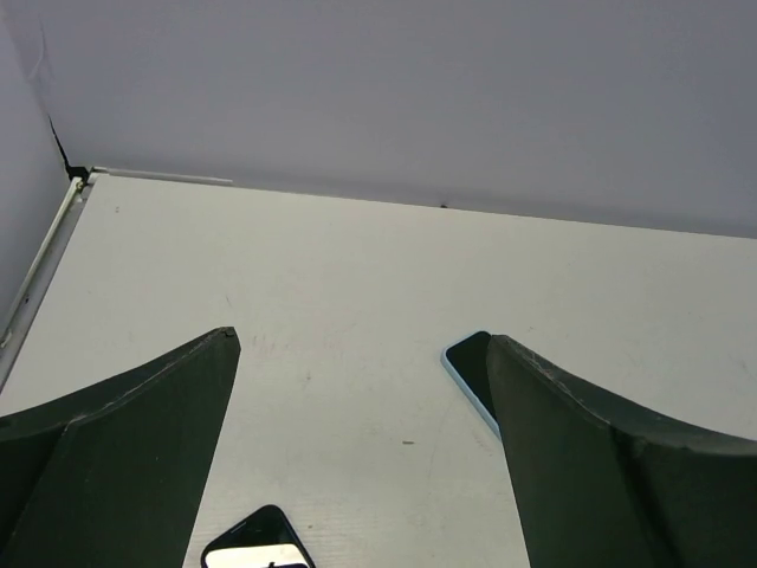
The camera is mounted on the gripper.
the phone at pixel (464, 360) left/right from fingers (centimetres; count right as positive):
10
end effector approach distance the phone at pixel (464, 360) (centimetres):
20
